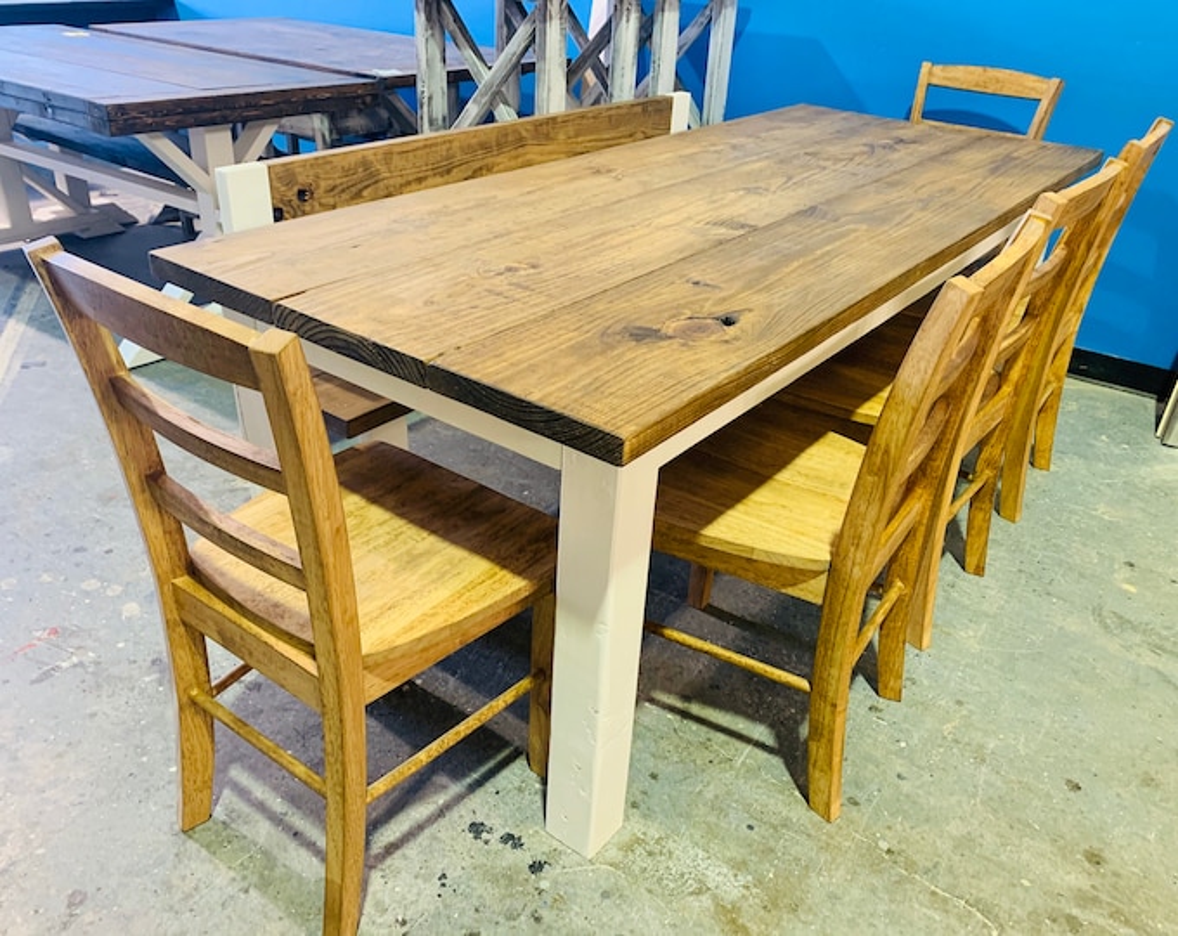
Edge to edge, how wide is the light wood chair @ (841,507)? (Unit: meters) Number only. 0.375
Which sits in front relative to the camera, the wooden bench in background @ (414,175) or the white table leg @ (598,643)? white table leg
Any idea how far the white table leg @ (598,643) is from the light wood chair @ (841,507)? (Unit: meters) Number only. 0.495
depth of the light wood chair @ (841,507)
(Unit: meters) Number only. 2.251
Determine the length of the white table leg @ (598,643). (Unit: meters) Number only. 0.555
